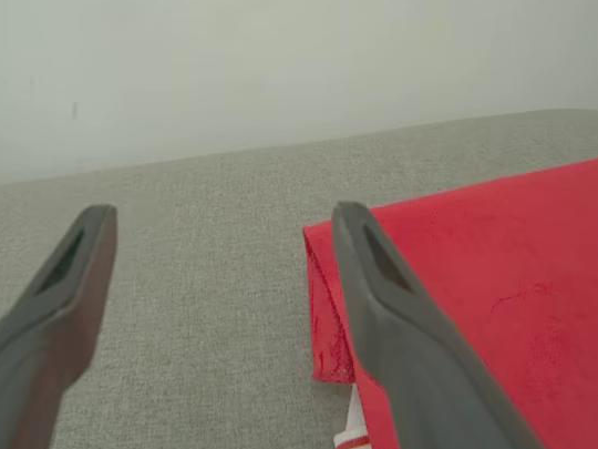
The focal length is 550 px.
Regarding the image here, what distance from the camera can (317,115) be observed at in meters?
0.55

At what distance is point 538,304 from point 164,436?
0.492 feet

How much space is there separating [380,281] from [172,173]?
0.32 m

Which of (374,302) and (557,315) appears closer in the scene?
(374,302)

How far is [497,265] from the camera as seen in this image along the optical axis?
0.21m

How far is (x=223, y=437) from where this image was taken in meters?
0.22

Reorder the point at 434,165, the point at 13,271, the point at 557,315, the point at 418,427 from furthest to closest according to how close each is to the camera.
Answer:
the point at 434,165, the point at 13,271, the point at 557,315, the point at 418,427

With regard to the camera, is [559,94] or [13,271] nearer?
[13,271]

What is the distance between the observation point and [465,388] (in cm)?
7.3

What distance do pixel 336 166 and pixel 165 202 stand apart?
0.392 ft

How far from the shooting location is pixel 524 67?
547 mm

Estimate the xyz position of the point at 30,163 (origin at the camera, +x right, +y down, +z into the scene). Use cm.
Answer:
(-27.3, -6.0, 52.5)

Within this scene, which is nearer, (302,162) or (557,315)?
(557,315)

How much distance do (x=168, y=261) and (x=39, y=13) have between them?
28.6 cm

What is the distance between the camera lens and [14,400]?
0.216ft

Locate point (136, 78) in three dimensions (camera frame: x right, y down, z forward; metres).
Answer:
(-0.152, -0.137, 0.489)

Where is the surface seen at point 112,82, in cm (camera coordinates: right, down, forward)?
(-17.5, -13.3, 48.8)

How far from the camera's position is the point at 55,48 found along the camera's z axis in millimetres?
458

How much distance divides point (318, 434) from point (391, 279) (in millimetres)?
153

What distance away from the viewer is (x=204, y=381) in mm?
243

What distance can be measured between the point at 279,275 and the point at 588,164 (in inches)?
5.92

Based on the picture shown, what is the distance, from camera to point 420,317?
0.270ft

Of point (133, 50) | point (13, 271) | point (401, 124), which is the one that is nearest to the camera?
point (13, 271)
